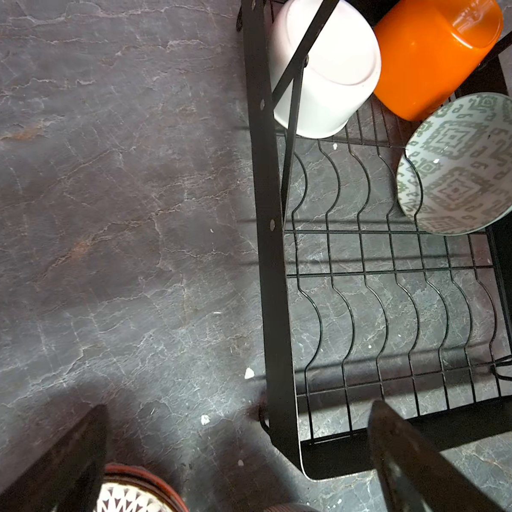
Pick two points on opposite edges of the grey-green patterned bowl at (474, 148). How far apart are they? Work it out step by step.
Physical size ~ 11.7 cm
Edges: (440, 108), (495, 220)
Apparent size = sqrt((495 - 440)**2 + (220 - 108)**2) = 125 px
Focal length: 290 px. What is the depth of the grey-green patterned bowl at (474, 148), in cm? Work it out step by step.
Distance from the camera = focal length * physical size / apparent size = 290 * 11.7 / 125 = 27.1 cm
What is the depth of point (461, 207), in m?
0.297
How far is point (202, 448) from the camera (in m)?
0.227
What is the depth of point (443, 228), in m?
0.298
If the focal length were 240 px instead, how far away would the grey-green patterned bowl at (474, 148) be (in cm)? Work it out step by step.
Distance from the camera = focal length * physical size / apparent size = 240 * 11.7 / 125 = 22.5 cm
